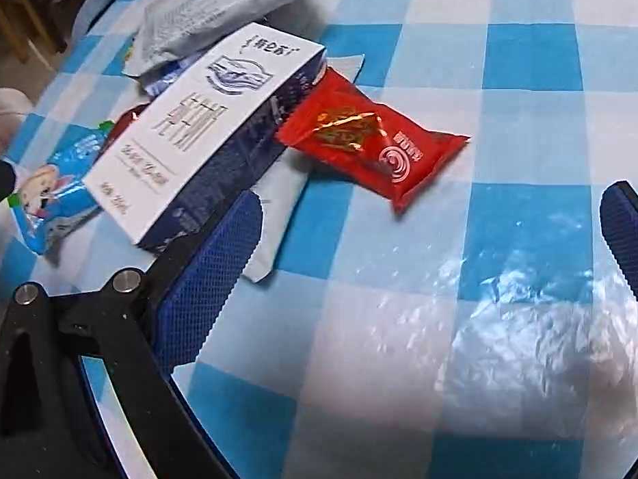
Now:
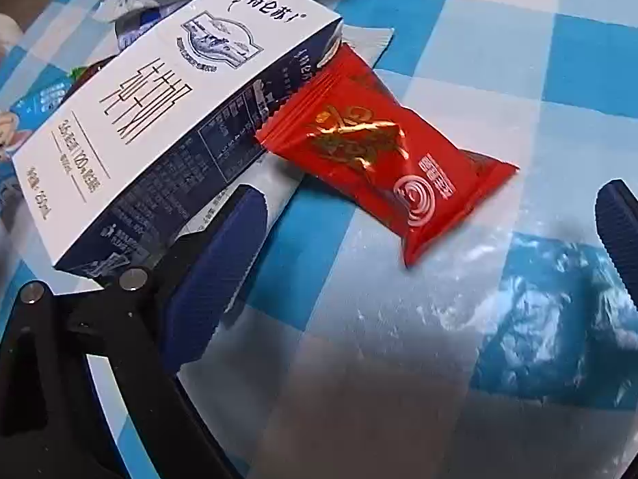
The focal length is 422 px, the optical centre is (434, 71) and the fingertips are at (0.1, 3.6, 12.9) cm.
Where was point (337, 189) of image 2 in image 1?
[338, 169]
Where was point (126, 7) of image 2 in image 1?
[151, 62]
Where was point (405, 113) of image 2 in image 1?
[380, 107]
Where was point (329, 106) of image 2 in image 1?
[326, 109]
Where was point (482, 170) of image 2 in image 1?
[442, 141]
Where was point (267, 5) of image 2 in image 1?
[269, 46]
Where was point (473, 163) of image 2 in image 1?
[435, 137]
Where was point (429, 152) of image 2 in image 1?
[400, 130]
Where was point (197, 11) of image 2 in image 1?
[217, 56]
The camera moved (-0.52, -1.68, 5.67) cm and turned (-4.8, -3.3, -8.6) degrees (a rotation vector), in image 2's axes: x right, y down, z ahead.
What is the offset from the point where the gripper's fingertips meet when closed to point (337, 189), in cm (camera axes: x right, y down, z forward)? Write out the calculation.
Match in image 1: (338, 169)
Lens distortion: small
Corrected for the turn = (338, 169) rotated by (4.8, 3.3, 8.6) degrees = (354, 118)
Parallax in y = 118 − 189 = -71 px
Pixels from centre = 118 − 71 = 47 px
Depth = (focal length × move down − pixels from centre × move ahead) / parallax = (422 × (-1.68) − 47 × 5.67) / (-71) = (-708.96 − 266.49) / (-71) = -975.45 / (-71) = 13.7 cm
Right of the camera ≈ -3.3 cm
Down from the camera ≈ 4.0 cm
From the fingertips = (right, down, depth) − fingertips = (-3.3, 4.0, 13.7) − (0.1, 3.6, 12.9) = (-3.4, 0.4, 0.8) cm
Is that point where the fingertips would close? maybe
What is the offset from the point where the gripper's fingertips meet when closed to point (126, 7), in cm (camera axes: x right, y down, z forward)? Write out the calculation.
Match in image 1: (151, 62)
Lens distortion: too large to triangulate
Depth by eye ≈ 16.0 cm
Right of the camera ≈ -14.7 cm
Down from the camera ≈ -3.1 cm
From the fingertips = (right, down, depth) − fingertips = (-14.7, -3.1, 16.0) − (0.1, 3.6, 12.9) = (-14.8, -6.7, 3.1) cm
Is that point where the fingertips would close? no
